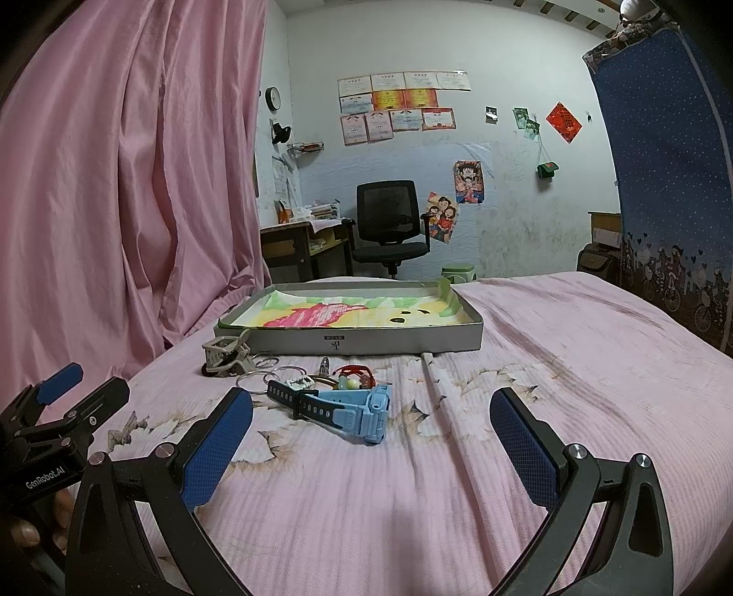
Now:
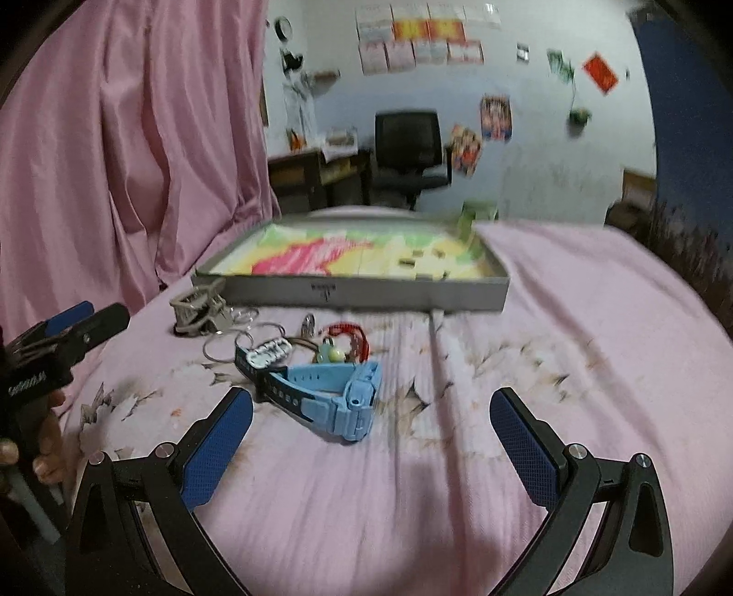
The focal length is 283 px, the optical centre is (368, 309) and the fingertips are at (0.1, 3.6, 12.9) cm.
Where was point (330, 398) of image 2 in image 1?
[356, 406]
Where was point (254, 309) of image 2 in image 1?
[274, 357]
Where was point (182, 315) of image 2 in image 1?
[213, 357]
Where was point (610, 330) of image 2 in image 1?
[574, 349]
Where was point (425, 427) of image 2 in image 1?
[428, 429]
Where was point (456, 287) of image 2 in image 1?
[441, 330]
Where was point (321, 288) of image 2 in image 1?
[332, 338]
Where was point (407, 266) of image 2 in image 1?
[398, 322]
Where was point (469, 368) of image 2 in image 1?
[457, 388]
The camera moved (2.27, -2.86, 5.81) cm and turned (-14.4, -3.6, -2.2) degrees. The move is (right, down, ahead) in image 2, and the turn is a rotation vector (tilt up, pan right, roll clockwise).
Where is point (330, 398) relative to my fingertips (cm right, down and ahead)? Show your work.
Same point in image 1: (356, 406)
Lens distortion: small
Without the rotation = (356, 406) rotated by (14.4, 3.6, 2.2) degrees = (372, 331)
Parallax in y = 331 - 398 = -67 px
Pixels from centre = 331 - 309 = 22 px
Depth = (focal length * move down - pixels from centre * move ahead) / parallax = (283 * (-2.86) - 22 * 5.81) / (-67) = (-809.38 - 127.82) / (-67) = -937.2 / (-67) = 14.0 cm
Right of the camera ≈ -2.0 cm
Down from the camera ≈ 4.6 cm
Offset = (right, down, depth) - fingertips = (-2.0, 4.6, 14.0) - (0.1, 3.6, 12.9) = (-2.1, 1.0, 1.1) cm
Would closing now pinch that exact spot? maybe
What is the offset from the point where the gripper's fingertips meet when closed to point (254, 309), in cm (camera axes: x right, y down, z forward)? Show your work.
Same point in image 1: (274, 357)
Lens distortion: small
Without the rotation = (274, 357) rotated by (14.4, 3.6, 2.2) degrees = (294, 282)
Parallax in x = 294 - 254 = 40 px
Pixels from centre = 294 - 368 = -74 px
Depth = (focal length * move right - pixels from centre * move ahead) / parallax = (283 * 2.27 - (-74) * 5.81) / 40 = (642.41 - (-429.94)) / 40 = 1072.35 / 40 = 26.8 cm
Right of the camera ≈ -11.4 cm
Down from the camera ≈ 0.0 cm
Offset = (right, down, depth) - fingertips = (-11.4, 0.0, 26.8) - (0.1, 3.6, 12.9) = (-11.5, -3.6, 13.9) cm
Would closing now pinch that exact spot? no
